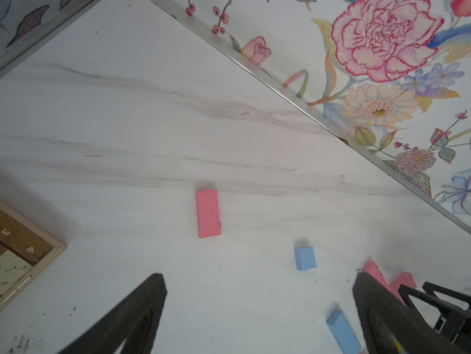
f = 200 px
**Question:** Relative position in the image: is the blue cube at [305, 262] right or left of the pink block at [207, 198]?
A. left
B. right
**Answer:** B.

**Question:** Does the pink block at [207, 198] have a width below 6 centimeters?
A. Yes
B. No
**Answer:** A.

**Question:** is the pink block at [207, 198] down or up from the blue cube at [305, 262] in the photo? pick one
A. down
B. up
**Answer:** B.

